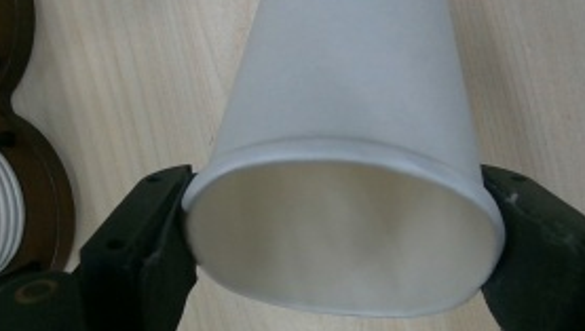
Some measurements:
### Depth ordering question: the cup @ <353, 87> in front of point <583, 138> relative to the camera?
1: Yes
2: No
1

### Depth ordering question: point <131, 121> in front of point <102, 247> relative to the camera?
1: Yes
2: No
2

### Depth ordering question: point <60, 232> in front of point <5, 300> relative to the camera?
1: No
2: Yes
1

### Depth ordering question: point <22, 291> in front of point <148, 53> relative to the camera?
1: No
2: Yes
2

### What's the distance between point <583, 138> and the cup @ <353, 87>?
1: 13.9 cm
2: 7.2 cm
1

